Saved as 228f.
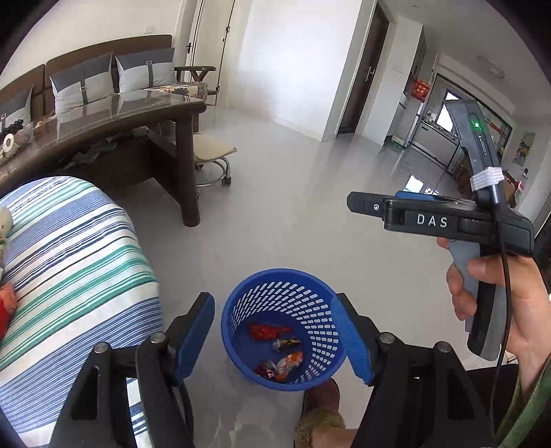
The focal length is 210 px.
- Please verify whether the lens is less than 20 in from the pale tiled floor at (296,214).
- no
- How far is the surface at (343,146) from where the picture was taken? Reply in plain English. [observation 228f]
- Depth: 80.0 in.
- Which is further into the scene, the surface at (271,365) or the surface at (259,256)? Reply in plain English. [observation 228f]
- I think the surface at (259,256).
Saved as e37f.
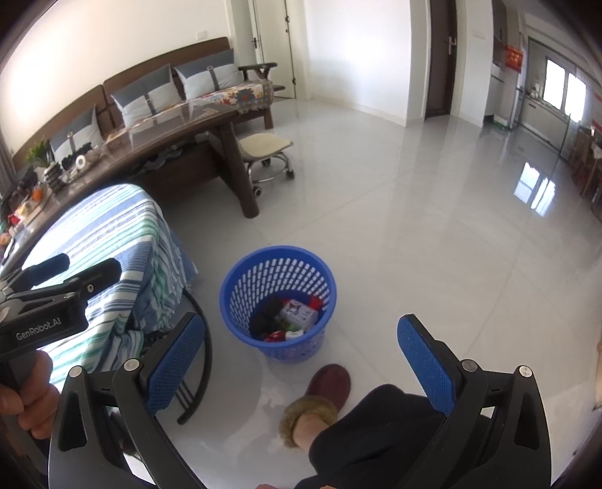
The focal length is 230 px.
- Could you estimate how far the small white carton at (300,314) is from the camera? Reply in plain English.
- 23.2 in, roughly.
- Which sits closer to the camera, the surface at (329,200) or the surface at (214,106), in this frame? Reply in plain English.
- Going with the surface at (214,106).
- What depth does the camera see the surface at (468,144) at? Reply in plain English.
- Depth: 61.0 in.
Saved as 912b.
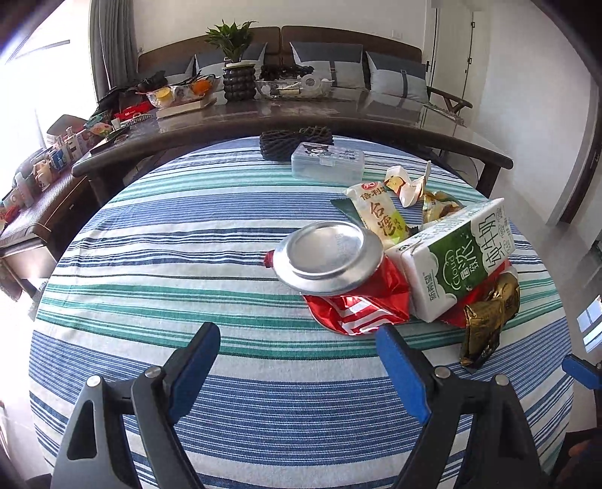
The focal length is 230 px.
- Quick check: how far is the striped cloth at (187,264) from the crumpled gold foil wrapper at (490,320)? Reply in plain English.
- 9.1 in or so.
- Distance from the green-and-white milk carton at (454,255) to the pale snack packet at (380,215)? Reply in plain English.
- Around 2.6 in, point to point.
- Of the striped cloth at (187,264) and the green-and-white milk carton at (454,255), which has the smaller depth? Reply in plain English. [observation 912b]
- Pretty sure it's the green-and-white milk carton.
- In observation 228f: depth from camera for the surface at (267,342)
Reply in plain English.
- 21.3 in from the camera.
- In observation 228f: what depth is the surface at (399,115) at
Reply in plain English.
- 101.7 in, roughly.
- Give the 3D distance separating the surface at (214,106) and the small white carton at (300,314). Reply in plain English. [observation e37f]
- Roughly 33.8 in.
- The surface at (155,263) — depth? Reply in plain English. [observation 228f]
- Maybe 25.9 in.
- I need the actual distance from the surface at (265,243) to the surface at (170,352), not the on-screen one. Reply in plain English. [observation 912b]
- Best guess: 4.7 in.
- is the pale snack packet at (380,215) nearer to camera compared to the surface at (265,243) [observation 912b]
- yes
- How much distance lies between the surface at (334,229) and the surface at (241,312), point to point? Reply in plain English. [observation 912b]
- About 3.3 in, straight-line.
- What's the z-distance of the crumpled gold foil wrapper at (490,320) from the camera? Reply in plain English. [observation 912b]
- Depth: 4.2 in.
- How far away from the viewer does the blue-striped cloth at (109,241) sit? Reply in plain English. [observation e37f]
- Close to 12.9 in.
